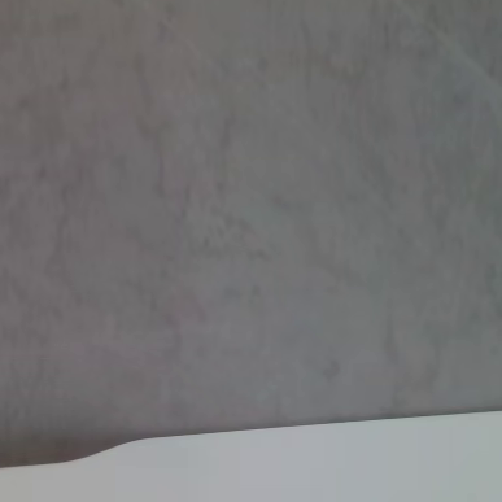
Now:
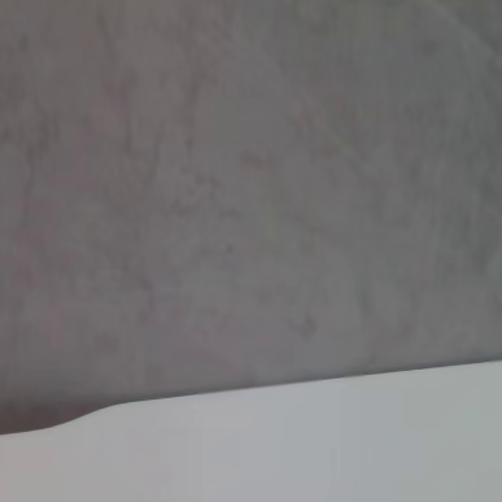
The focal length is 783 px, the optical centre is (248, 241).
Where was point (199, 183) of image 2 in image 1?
[228, 225]
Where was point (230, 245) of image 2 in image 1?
[256, 287]
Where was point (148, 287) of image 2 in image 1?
[174, 325]
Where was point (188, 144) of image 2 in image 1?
[219, 187]
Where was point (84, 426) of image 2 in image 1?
[107, 461]
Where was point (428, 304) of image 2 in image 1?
[451, 351]
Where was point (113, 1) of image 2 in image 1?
[152, 48]
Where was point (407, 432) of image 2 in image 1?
[429, 481]
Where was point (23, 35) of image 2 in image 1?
[64, 78]
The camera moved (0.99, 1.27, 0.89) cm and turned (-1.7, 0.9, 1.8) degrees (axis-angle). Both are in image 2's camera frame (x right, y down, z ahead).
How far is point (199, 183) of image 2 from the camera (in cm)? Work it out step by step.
Match in image 1: (228, 225)
Lens distortion: small
Without the rotation = (228, 225) rotated by (1.7, -0.9, -1.8) degrees = (215, 203)
Disparity in y = 203 - 183 = 20 px
Pixels from centre = 203 - 241 = -38 px
Depth = (focal length * move down - pixels from centre * move ahead) / disparity = (783 * 1.27 - (-38) * 0.89) / 20 = (994.41 - (-33.82)) / 20 = 1028.23 / 20 = 51.4 cm
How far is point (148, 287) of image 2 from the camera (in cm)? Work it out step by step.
Match in image 1: (174, 325)
Lens distortion: small
Without the rotation = (174, 325) rotated by (1.7, -0.9, -1.8) degrees = (164, 304)
Disparity in y = 304 - 287 = 17 px
Pixels from centre = 304 - 241 = 63 px
Depth = (focal length * move down - pixels from centre * move ahead) / disparity = (783 * 1.27 - 63 * 0.89) / 17 = (994.41 - 56.07) / 17 = 938.34 / 17 = 55.2 cm
